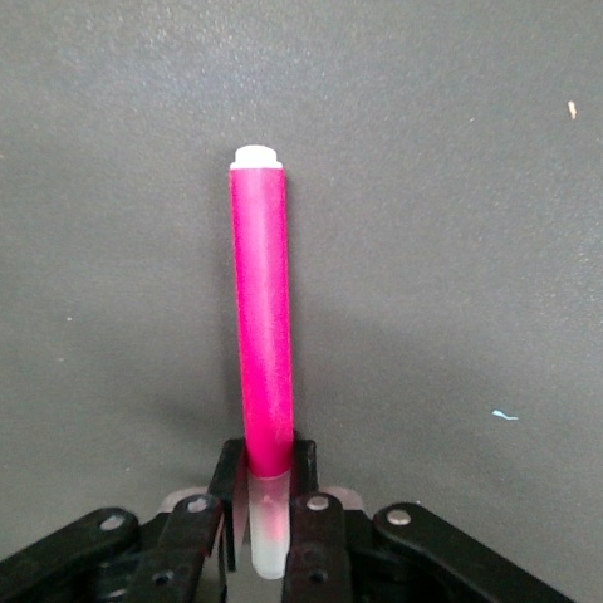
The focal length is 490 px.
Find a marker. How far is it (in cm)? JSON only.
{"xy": [256, 176], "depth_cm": 12.5}
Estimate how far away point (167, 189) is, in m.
0.149
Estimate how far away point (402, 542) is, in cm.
10.2
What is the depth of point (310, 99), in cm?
14.4
